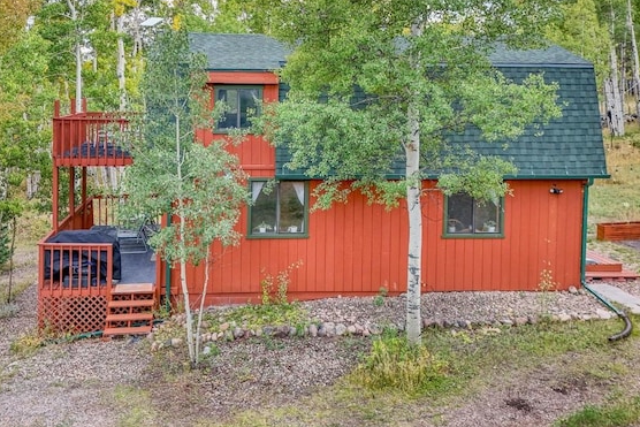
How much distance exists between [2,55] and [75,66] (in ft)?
36.1

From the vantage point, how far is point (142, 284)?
981 cm

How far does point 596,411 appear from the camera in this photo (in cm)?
638

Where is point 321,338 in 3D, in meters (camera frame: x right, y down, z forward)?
(0.02, 1.95, 8.80)

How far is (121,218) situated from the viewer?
25.4 feet

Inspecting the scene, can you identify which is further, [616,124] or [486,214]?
[616,124]

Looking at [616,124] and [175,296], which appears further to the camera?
[616,124]

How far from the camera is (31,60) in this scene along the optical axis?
1283 centimetres

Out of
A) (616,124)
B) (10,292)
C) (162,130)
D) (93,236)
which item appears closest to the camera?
(162,130)

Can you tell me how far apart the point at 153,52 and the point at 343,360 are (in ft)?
16.6

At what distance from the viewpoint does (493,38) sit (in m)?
7.45

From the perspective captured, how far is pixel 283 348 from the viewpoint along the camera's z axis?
8403 mm

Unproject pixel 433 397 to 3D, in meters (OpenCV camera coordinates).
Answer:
(1.37, 2.23, 6.89)

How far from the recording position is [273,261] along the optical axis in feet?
34.2

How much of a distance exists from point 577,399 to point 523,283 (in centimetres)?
430

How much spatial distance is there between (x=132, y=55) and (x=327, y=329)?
64.2ft

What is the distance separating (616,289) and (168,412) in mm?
9094

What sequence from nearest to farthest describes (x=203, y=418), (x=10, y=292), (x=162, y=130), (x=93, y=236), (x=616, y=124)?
(x=203, y=418), (x=162, y=130), (x=93, y=236), (x=10, y=292), (x=616, y=124)

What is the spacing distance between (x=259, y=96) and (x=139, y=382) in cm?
524

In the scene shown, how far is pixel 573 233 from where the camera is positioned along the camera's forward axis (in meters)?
10.9

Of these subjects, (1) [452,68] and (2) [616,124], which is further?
(2) [616,124]

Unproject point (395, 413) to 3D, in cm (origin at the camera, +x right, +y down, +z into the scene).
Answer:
(86, 230, 653)

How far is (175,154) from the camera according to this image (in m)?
7.82
